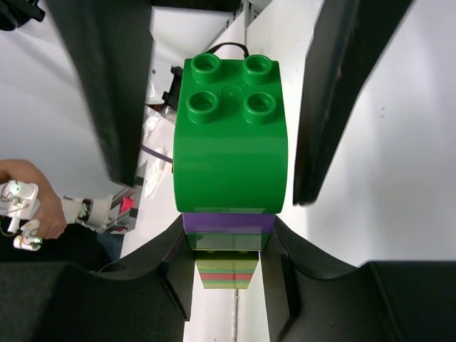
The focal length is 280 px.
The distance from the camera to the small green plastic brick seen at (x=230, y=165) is 8 cm.
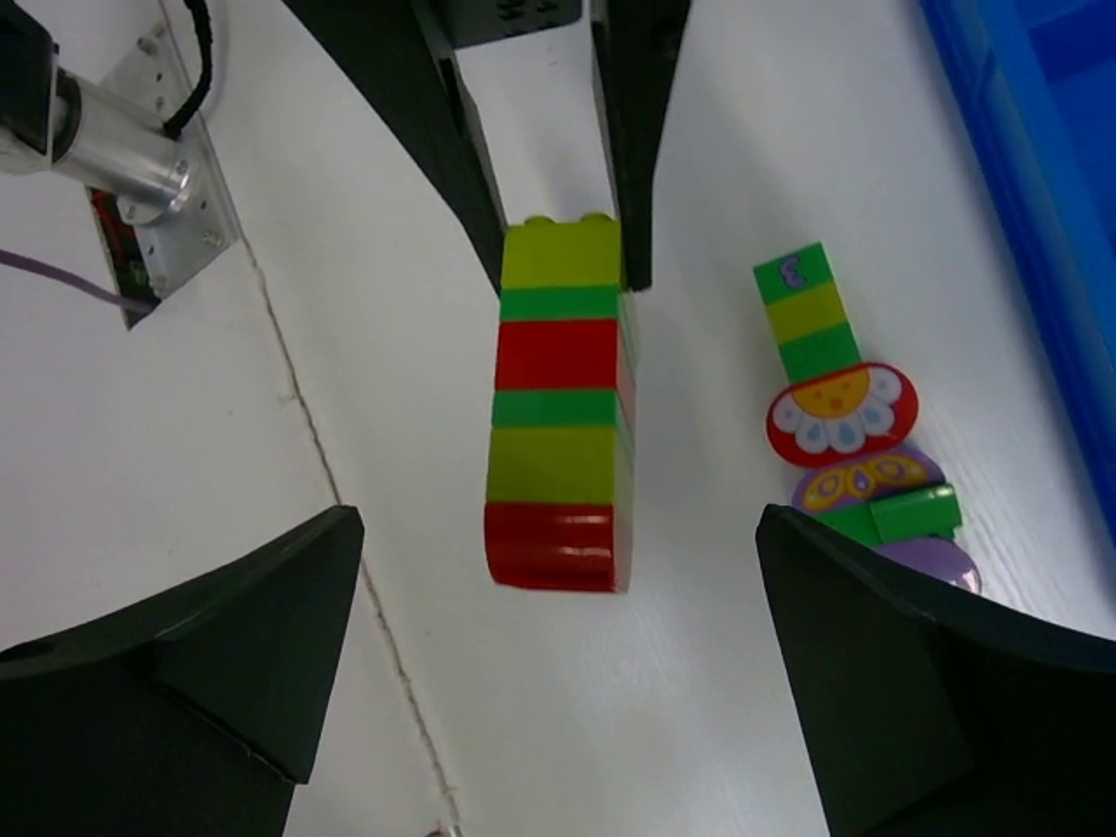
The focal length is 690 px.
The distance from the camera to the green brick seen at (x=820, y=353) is 30 cm.
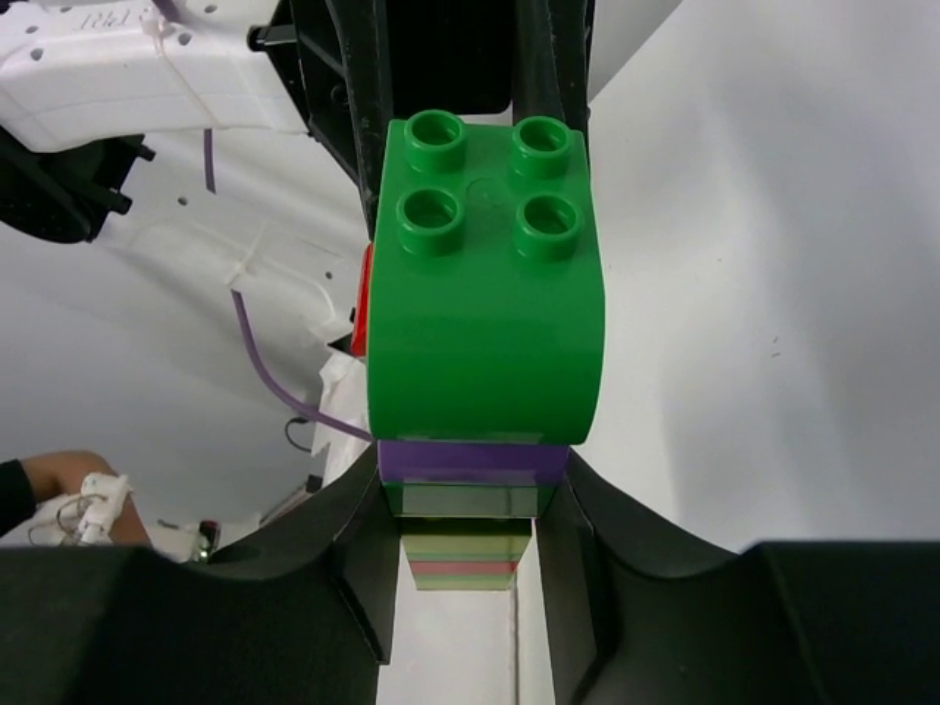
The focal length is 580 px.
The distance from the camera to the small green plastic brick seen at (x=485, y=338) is 8 cm.
